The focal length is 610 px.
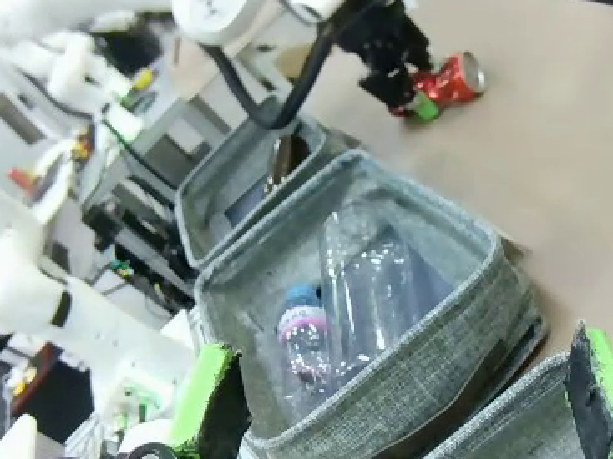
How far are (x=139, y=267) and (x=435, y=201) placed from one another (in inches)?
84.77

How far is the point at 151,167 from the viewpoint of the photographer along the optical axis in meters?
2.22

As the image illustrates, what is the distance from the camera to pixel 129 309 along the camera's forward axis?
8.431 feet

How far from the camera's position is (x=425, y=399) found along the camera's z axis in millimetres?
389

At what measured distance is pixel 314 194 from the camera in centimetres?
63.2

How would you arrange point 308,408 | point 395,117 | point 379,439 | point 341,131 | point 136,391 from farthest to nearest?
point 136,391 → point 341,131 → point 395,117 → point 308,408 → point 379,439

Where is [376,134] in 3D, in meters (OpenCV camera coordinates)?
(0.090, -0.123, 0.777)

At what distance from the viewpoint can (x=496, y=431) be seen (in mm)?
328

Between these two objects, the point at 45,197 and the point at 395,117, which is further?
the point at 45,197

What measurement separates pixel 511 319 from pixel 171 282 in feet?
7.13

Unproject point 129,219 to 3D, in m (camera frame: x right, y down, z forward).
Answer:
(-0.702, -0.036, 2.341)

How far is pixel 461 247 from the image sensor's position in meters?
0.52

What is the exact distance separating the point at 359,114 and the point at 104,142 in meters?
1.65

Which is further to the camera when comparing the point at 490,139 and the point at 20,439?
the point at 20,439

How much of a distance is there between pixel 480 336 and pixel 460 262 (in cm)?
13.7

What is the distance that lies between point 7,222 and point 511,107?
70.7 centimetres

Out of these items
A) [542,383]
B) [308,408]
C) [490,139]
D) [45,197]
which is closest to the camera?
[542,383]

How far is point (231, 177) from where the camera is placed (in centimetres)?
95.4

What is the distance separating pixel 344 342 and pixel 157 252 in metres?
1.96

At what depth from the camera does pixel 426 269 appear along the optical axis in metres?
0.55

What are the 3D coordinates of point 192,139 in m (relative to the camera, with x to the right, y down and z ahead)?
(-0.500, -0.388, 2.605)

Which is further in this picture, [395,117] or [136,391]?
[136,391]

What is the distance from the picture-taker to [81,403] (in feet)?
7.37
